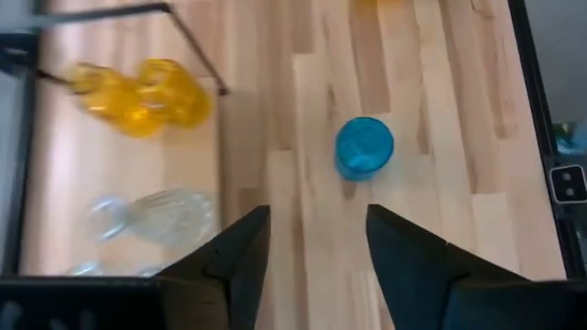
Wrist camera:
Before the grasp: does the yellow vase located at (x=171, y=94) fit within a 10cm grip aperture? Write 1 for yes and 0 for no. 1
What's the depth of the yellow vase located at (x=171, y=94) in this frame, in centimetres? 31.3cm
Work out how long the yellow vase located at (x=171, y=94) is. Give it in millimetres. 99mm
